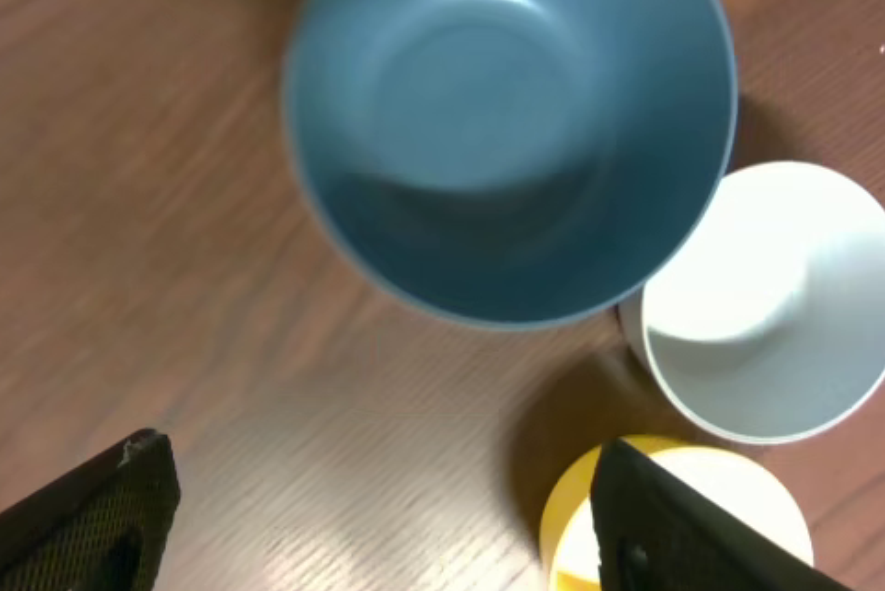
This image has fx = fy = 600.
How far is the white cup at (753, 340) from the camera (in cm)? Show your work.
Physical size ≈ 13.1 cm
Edge pixels: (690, 419), (870, 196)
Size in pixels = √((870 − 690)² + (419 − 196)²) = 287 px
Distance = focal length × physical size / size in pixels = 600 × 13.1 / 287 = 27.4 cm
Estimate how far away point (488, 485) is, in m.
0.297
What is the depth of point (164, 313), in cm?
28.2
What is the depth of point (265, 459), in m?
0.288
